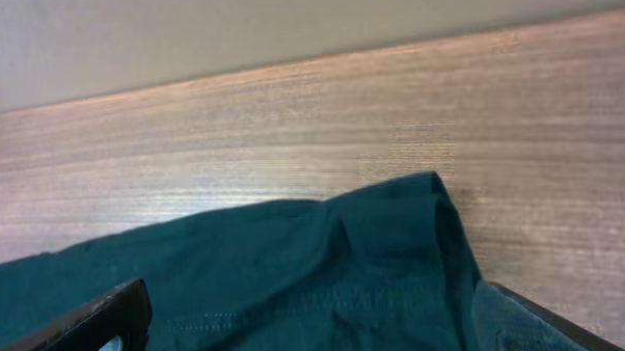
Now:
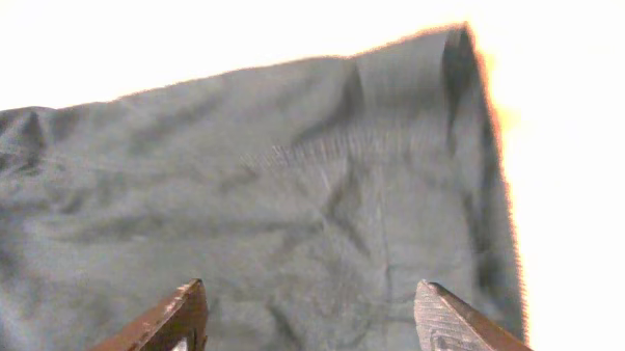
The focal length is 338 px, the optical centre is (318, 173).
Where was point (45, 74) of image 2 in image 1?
out of view
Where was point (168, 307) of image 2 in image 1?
on the gripper
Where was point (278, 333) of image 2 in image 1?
out of view
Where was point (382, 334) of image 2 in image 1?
out of view
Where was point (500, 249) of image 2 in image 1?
out of view
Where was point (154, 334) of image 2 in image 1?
on the gripper
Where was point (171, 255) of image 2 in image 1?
out of view
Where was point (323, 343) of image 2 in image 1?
out of view
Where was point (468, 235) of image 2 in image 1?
out of view
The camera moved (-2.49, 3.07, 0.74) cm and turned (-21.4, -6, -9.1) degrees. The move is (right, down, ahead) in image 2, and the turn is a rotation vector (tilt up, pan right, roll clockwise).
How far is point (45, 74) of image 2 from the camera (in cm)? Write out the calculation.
Match in image 1: out of view, so can't triangulate
Estimated depth ~ 37.5 cm
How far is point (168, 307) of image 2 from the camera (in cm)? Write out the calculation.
Match in image 1: it moves with the camera, so can't triangulate
Estimated depth ~ 7.3 cm
